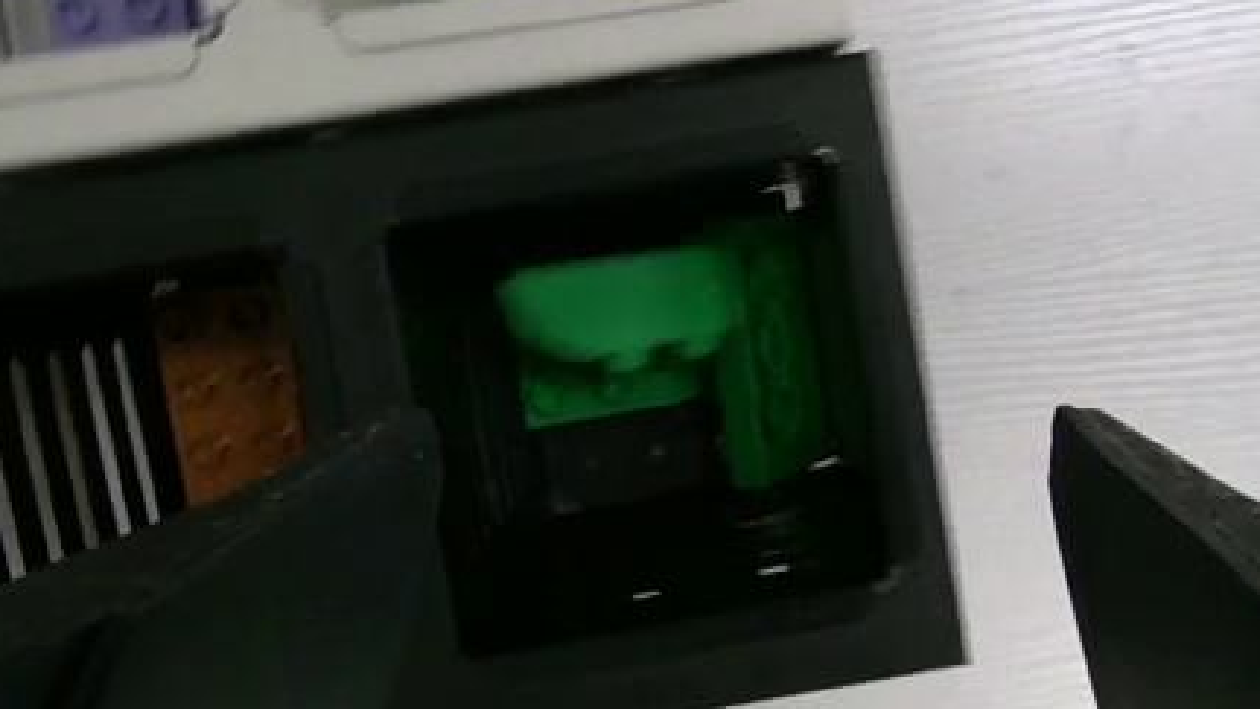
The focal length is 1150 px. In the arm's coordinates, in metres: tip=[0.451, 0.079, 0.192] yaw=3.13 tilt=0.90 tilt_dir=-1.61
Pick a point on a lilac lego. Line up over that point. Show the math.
Lilac lego: at (94, 13)
Spot straight below the gripper: (740, 379)
Offset right in the image ≈ -0.150 m
Offset up in the image ≈ 0.087 m
Image right, in the arm's axes = (cos(yaw), sin(yaw)) = (cos(3.13), sin(3.13)) = (-1.000, 0.012)
Image up, in the arm's axes = (-sin(yaw), cos(yaw)) = (-0.012, -1.000)
Move = offset right · image right + offset up · image up = -0.150 · (-1.000, 0.012) + 0.087 · (-0.012, -1.000) = (0.149, -0.089) m
Target = tip + move = (0.451, 0.079) + (0.149, -0.089) = (0.600, -0.010) m
Distance to move = √(0.149² + (-0.089)²) = 0.174 m
Lined up already (within 0.02 m)? 0.174 ≥ 0.02, so no
